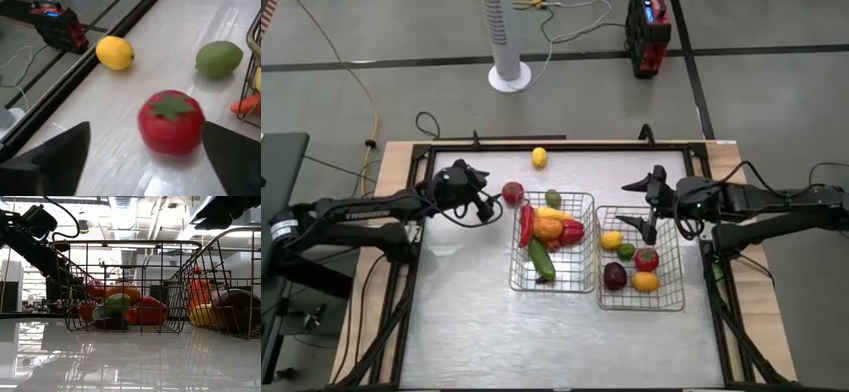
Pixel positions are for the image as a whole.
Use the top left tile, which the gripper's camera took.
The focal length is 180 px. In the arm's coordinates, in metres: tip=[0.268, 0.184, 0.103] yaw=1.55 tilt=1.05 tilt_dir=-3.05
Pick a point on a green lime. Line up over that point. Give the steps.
Green lime: at (219, 58)
Where the gripper would land: (157, 179)
Gap right in the picture ≈ 0.096 m
Gap up in the picture ≈ 0.131 m
Picture right, in the arm's axes = (cos(yaw), sin(yaw)) = (cos(1.55), sin(1.55)) = (0.021, 1.000)
Picture up, in the arm's axes = (-sin(yaw), cos(yaw)) = (-1.000, 0.021)
Move = gap right × picture right + gap up × picture up = 0.096 × (0.021, 1.000) + 0.131 × (-1.000, 0.021) = (-0.129, 0.099) m
Goal = tip + move = (0.268, 0.184) + (-0.129, 0.099) = (0.139, 0.283) m
Distance to move = √((-0.129)² + 0.099²) = 0.163 m
Lined up already (within 0.02 m)? 0.163 ≥ 0.02, so no
